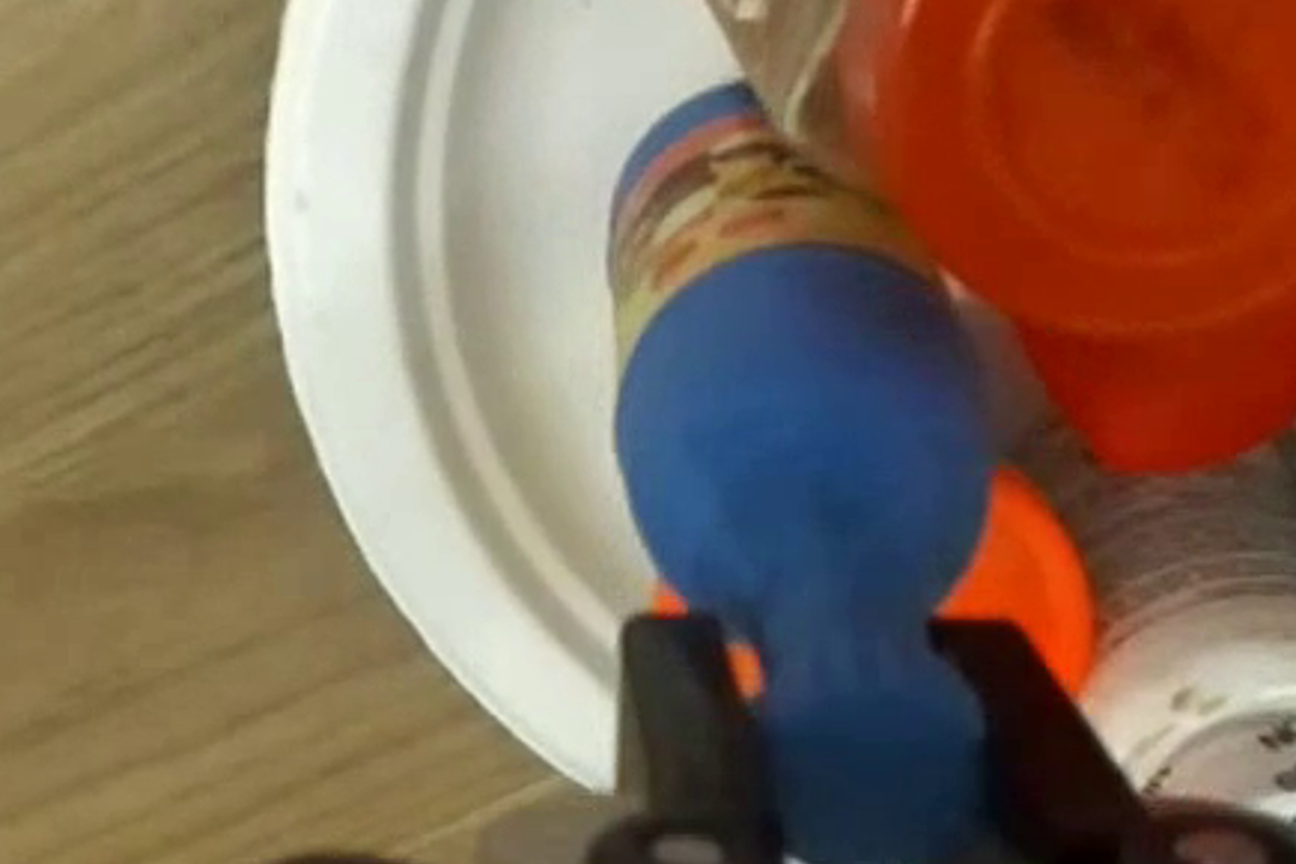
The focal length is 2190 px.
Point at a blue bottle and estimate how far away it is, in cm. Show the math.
Position in the image: (802, 448)
Opposite edges: (624, 481), (988, 474)
Apparent span = sqrt((988 - 624)^2 + (481 - 474)^2) = 364 px
Real span ≈ 3.1 cm
Depth = focal length * real span / apparent span = 2190 * 3.1 / 364 = 18.7 cm
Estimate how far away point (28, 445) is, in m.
0.308
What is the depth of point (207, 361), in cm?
30.1
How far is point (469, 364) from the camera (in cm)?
28.8
